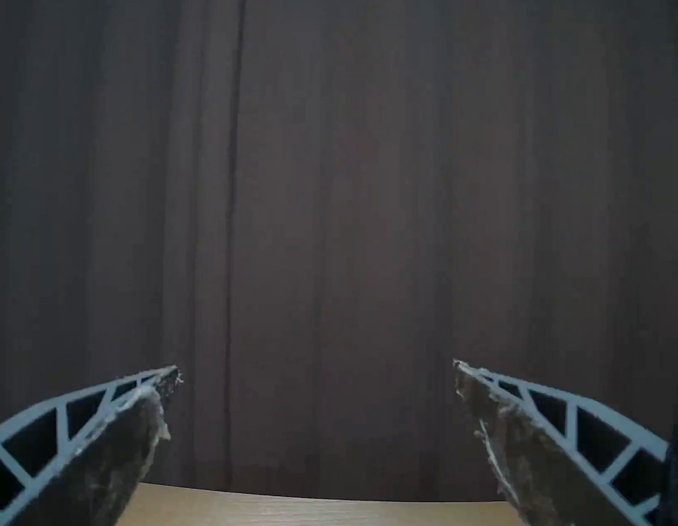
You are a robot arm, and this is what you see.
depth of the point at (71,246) 843 mm from the camera.
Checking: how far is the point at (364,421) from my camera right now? Roughly 883 mm.
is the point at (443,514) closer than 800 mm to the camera Yes
